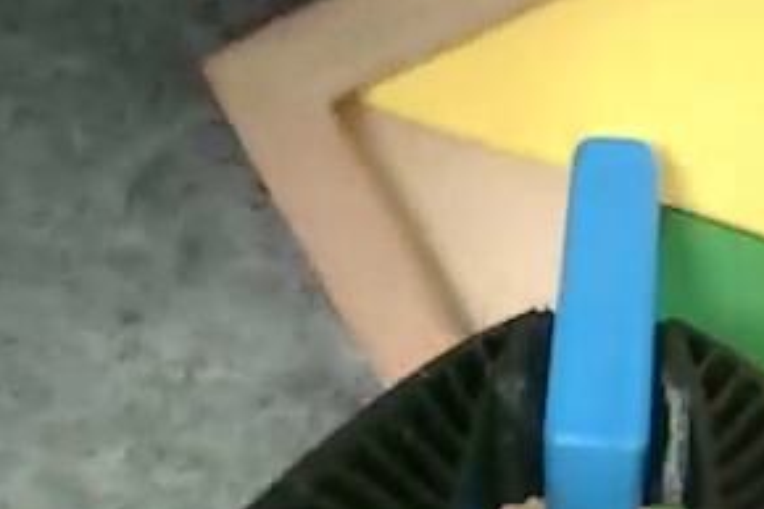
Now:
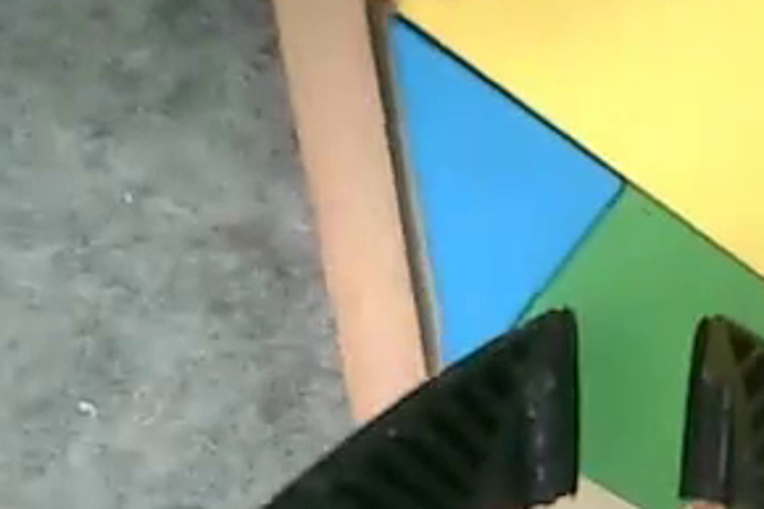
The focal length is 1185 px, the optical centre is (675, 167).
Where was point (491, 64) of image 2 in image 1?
[476, 131]
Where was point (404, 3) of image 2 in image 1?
[373, 96]
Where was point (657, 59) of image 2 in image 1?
[647, 70]
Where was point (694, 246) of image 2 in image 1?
[756, 254]
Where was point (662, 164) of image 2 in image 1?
[692, 178]
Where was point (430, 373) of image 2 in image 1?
hidden
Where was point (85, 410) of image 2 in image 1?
out of view
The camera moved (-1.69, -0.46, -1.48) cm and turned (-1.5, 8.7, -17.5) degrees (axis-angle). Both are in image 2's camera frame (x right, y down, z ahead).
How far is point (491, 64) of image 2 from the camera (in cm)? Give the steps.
In image 1: (476, 131)
Lens distortion: small
Corrected for the turn = (476, 131) rotated by (1.5, -8.7, 17.5) degrees = (313, 10)
Shift in x = 313 - 491 = -178 px
Pixels from centre = 313 - 675 = -362 px
Depth = (focal length · move right - pixels from centre · move ahead) / shift = (1185 · (-1.69) - (-362) · (-1.48)) / (-178) = (-2002.65 - 535.76) / (-178) = -2538.41 / (-178) = 14.3 cm
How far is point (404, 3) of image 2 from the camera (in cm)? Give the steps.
In image 1: (373, 96)
Lens distortion: small
Corrected for the turn = (373, 96) rotated by (1.5, -8.7, 17.5) degrees = (217, -60)
Shift in x = 217 - 404 = -187 px
Pixels from centre = 217 - 675 = -458 px
Depth = (focal length · move right - pixels from centre · move ahead) / shift = (1185 · (-1.69) - (-458) · (-1.48)) / (-187) = (-2002.65 - 677.84) / (-187) = -2680.49 / (-187) = 14.3 cm
